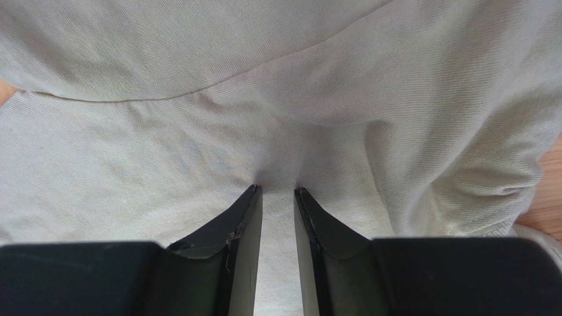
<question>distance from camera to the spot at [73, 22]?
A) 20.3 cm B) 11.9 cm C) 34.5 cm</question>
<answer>B</answer>
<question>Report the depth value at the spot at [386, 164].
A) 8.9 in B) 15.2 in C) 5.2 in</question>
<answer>C</answer>
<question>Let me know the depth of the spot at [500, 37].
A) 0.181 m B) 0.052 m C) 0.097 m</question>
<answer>C</answer>
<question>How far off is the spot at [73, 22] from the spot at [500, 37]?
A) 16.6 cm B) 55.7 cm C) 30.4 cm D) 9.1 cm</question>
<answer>A</answer>
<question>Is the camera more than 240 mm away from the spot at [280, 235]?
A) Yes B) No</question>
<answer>B</answer>
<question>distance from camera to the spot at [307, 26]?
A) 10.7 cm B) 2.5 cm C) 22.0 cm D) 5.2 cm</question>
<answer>A</answer>
